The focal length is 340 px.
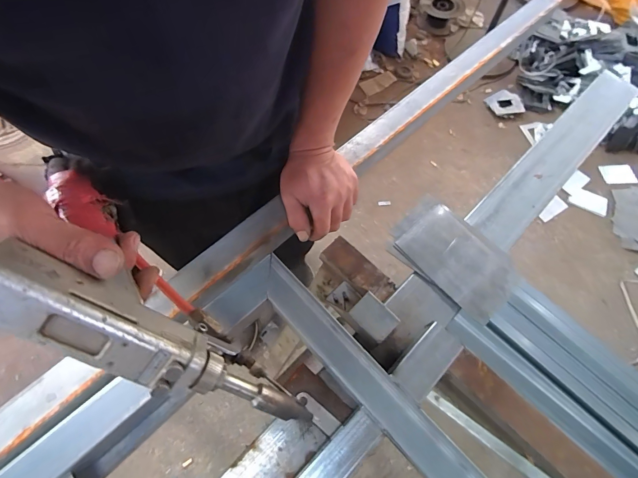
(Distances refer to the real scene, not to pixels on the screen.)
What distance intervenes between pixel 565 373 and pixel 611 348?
0.239m

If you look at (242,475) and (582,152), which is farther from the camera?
(582,152)

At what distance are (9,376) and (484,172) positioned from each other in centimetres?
198.6

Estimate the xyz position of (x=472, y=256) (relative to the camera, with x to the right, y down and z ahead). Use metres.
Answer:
(0.212, 0.025, 0.462)

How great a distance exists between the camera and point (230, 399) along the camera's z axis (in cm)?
111.9

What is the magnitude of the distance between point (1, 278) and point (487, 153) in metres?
1.792

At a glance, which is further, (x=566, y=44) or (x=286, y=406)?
(x=566, y=44)

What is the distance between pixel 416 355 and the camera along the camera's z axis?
0.355 meters

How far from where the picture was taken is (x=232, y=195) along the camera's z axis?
55.7 centimetres

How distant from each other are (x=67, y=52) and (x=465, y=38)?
2.120m

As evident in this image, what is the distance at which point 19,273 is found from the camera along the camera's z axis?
17.7cm

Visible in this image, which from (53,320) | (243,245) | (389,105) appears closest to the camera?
(53,320)

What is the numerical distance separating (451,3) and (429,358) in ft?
7.359

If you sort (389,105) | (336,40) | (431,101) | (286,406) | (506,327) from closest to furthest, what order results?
(286,406)
(336,40)
(431,101)
(506,327)
(389,105)

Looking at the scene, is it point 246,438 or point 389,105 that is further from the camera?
point 389,105

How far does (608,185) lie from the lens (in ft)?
5.151

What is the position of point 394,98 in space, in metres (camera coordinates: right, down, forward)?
(0.393, -0.735, 1.754)

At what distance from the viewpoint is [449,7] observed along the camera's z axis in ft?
6.322

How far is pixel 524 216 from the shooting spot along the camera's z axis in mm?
527

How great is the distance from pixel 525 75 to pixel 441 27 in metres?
0.582

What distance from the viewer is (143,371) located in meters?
0.205

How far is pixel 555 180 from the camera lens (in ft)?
1.756

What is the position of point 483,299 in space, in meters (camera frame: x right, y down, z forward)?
(0.221, 0.081, 0.449)
